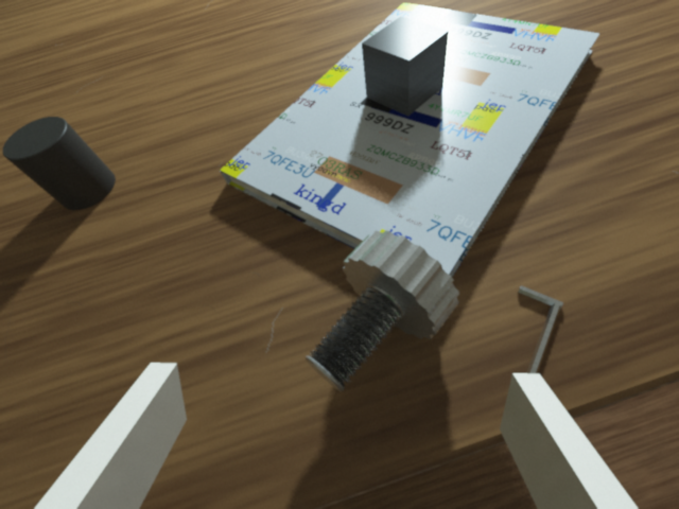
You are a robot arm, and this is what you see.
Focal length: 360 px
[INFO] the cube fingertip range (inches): 5.8
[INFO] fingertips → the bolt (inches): 1.6
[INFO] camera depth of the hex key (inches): 4.9
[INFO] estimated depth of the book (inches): 6.6
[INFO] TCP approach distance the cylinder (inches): 4.4
